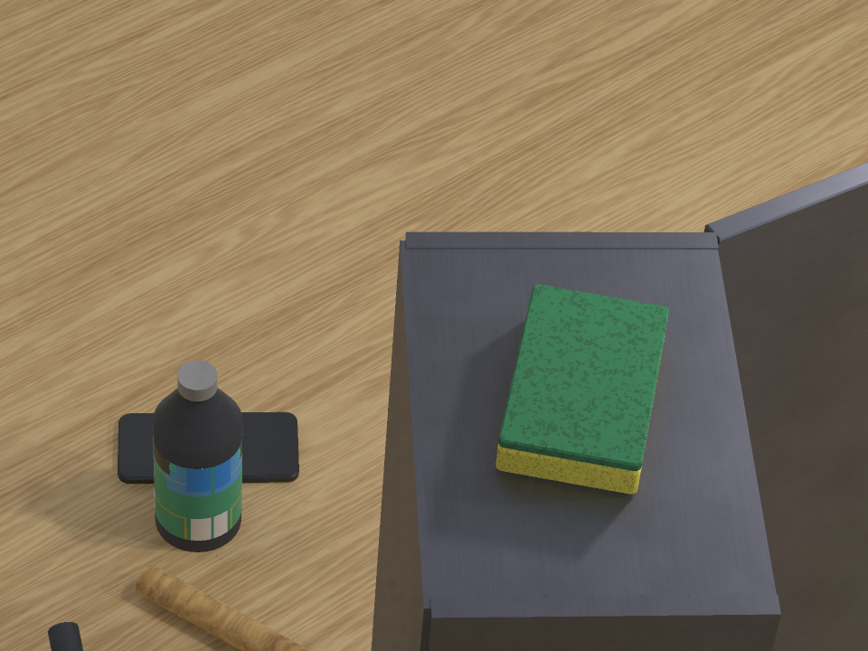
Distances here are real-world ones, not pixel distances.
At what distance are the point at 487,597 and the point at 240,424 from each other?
81.2 centimetres

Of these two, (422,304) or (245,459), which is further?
(245,459)

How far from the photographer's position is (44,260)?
2423 mm

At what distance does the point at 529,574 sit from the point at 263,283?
42.35 inches

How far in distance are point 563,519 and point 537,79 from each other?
126.0cm

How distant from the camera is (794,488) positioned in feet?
5.809

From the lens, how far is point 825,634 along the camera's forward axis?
1.935 m

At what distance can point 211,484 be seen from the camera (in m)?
2.162

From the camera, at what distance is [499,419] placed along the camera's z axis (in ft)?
4.723

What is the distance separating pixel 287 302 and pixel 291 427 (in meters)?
0.146

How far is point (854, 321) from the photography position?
1.669 m

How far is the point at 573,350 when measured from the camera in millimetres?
1441

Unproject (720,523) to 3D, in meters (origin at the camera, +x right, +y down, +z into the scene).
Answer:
(0.142, 0.098, 1.402)

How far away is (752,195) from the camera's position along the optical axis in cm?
252.7

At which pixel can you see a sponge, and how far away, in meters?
(582, 389), 1.423 meters

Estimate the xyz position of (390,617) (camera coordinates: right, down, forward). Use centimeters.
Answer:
(-2.5, 16.6, 160.8)

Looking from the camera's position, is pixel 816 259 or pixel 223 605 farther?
pixel 223 605
